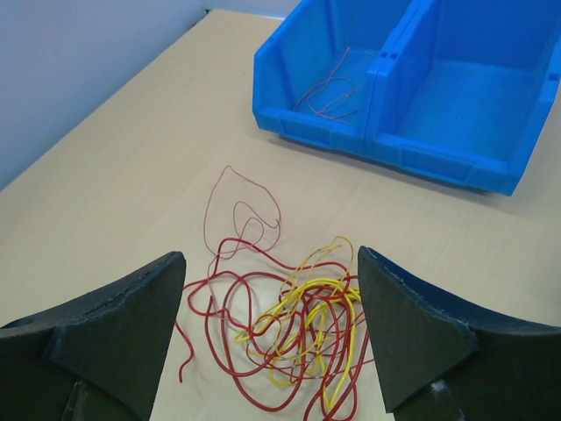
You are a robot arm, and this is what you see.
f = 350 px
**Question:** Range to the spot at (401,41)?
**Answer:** Roughly 0.360m from the viewpoint.

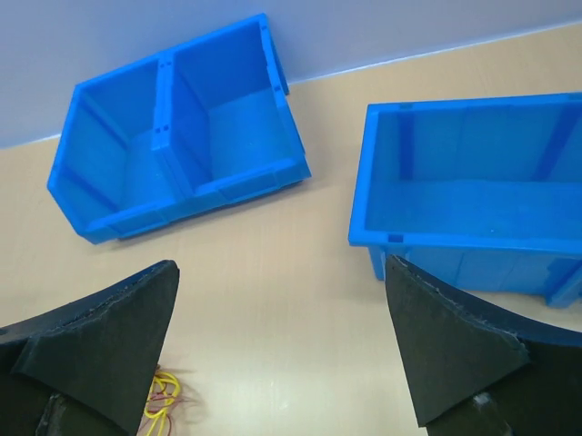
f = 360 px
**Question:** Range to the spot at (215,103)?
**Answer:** Roughly 0.580m from the viewpoint.

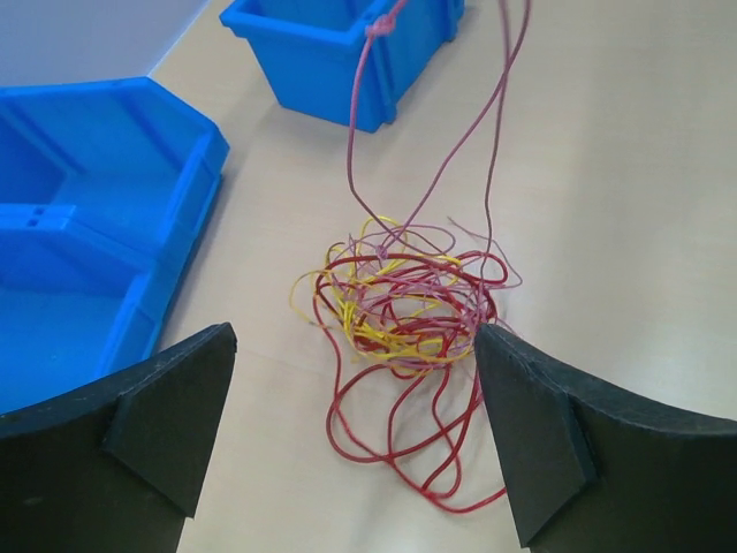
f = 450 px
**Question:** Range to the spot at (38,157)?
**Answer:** Roughly 0.486m from the viewpoint.

